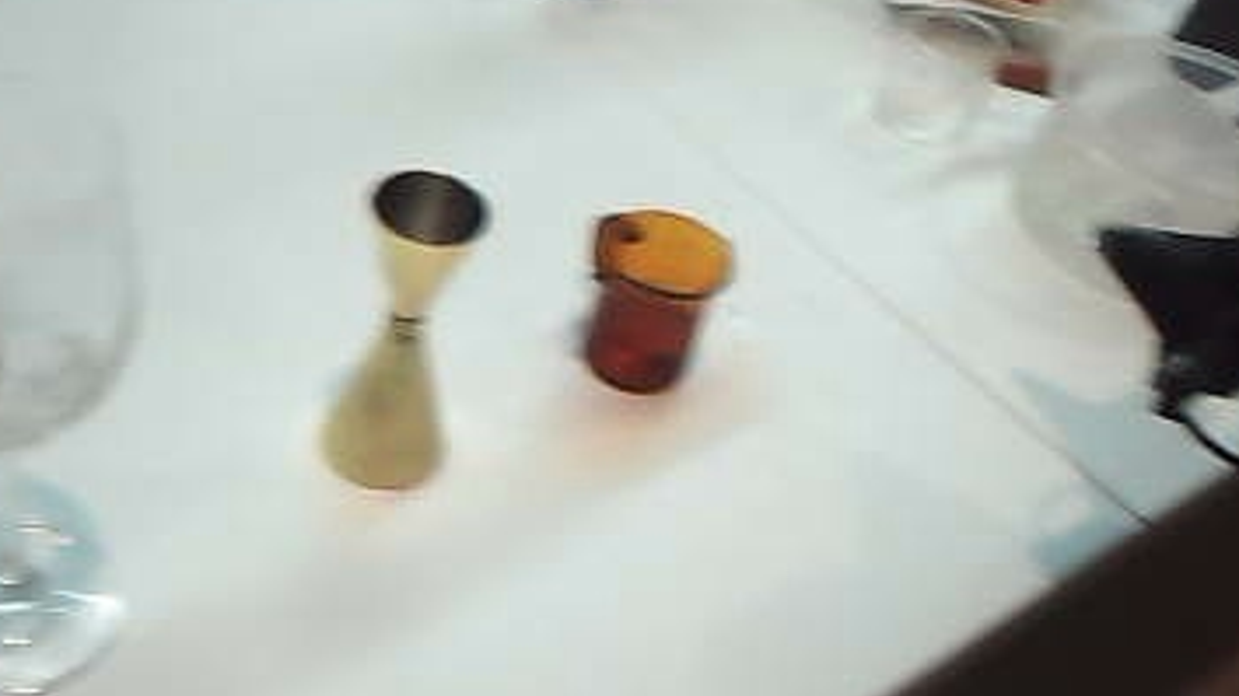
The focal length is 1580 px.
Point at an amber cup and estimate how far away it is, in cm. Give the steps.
Pixel: (659, 264)
Opposite edges: (650, 390), (667, 213)
Apparent size = sqrt((667 - 650)**2 + (390 - 213)**2) = 178 px
Real size ~ 7.8 cm
Distance = focal length * real size / apparent size = 1580 * 7.8 / 178 = 69.2 cm
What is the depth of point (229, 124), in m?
0.781
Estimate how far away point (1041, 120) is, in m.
0.944
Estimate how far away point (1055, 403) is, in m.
0.758
